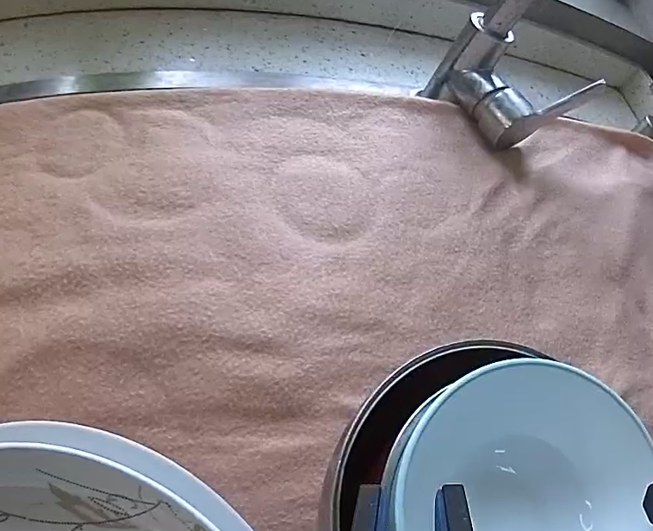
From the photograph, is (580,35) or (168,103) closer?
(168,103)

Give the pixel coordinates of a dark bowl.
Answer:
(371,416)

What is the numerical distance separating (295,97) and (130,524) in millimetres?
270

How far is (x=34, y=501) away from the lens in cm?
15.4

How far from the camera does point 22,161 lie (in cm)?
26.1

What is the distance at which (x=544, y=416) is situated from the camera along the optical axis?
169 millimetres

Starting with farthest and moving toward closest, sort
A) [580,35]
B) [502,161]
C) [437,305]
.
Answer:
[580,35], [502,161], [437,305]

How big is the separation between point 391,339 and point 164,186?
0.145m

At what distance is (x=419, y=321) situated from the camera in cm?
27.6

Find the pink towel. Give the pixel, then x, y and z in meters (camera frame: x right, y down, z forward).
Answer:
[164, 274], at (-0.078, 0.002, 0.247)

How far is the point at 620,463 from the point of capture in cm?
16.3

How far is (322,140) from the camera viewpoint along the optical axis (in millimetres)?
330

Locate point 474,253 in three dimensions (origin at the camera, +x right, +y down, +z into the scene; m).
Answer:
(0.089, -0.008, 0.312)

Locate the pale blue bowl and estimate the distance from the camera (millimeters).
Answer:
(531,494), 163 millimeters

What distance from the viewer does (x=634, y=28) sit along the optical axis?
54.9cm

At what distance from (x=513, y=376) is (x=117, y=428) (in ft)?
0.529

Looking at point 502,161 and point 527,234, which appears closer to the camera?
point 527,234

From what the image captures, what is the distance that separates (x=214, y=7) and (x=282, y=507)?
0.407 metres

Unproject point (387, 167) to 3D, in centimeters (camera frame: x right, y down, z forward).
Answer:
(3.7, -6.2, 33.1)

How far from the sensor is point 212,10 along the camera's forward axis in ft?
1.411
